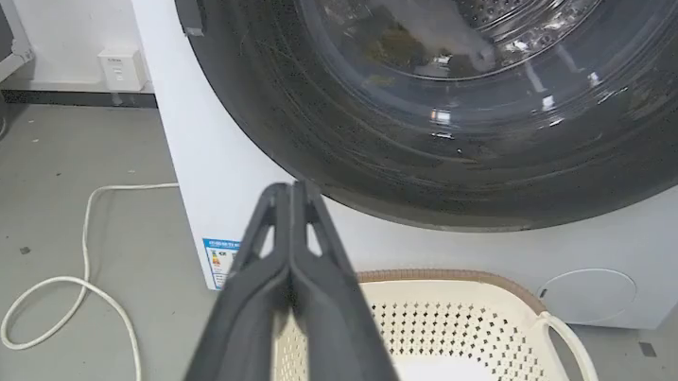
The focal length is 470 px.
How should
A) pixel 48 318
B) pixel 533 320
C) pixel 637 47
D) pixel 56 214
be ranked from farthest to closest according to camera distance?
pixel 56 214 > pixel 48 318 > pixel 533 320 > pixel 637 47

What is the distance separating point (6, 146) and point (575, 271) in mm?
1189

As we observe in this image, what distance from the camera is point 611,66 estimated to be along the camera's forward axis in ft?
1.32

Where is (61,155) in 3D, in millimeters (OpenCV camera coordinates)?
(-631, -78, 993)

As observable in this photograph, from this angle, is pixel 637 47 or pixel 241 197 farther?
pixel 241 197

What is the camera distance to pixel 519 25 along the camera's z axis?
42.3 cm

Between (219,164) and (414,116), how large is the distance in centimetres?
22.0

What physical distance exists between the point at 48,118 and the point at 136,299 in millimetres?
703

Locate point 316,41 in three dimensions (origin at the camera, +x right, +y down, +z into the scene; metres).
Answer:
(-0.021, -0.137, 0.419)

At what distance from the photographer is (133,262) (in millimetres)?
753

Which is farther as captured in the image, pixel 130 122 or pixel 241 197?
pixel 130 122

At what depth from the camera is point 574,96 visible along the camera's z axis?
41.8 cm

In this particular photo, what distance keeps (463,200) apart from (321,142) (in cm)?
14.9

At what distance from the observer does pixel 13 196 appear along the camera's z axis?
890 millimetres

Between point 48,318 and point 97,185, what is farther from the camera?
point 97,185

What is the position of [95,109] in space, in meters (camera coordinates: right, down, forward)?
(-0.636, -0.211, 1.139)

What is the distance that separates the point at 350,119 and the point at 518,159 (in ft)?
0.51

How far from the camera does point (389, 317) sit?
58.6 centimetres

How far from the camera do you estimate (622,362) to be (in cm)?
63.6

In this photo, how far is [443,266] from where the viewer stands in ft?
1.92

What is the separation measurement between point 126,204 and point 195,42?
580 mm

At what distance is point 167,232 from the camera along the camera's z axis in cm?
80.6

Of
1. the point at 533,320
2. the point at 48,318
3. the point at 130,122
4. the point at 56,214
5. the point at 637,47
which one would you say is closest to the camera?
the point at 637,47
